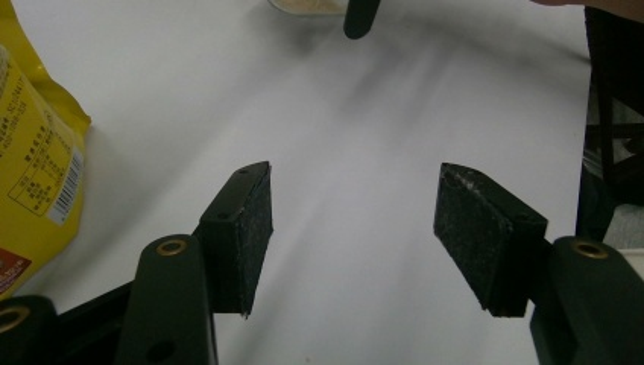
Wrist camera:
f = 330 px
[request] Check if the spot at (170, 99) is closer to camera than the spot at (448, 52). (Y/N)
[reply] Y
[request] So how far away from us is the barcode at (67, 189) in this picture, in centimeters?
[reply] 13.5 cm
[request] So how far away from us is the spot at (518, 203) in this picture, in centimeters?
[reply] 7.8 cm
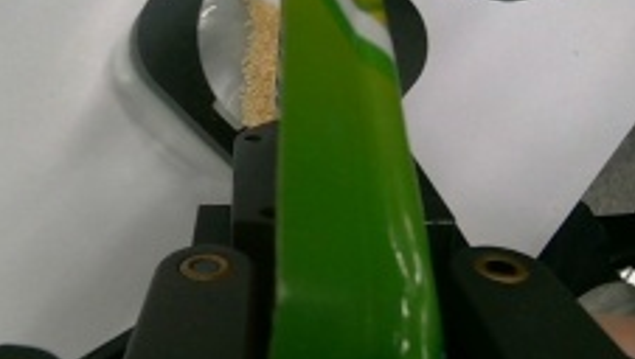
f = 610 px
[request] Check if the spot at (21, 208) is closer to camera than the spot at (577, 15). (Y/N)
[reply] Y
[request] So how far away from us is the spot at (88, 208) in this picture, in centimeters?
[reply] 22.9 cm
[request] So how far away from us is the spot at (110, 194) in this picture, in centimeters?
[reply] 23.3 cm
